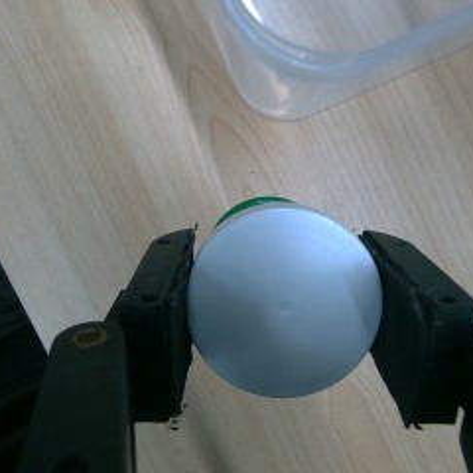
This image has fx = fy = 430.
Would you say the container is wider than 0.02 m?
yes
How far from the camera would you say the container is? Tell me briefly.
From the viewpoint of this photo, the container is 0.084 m away.
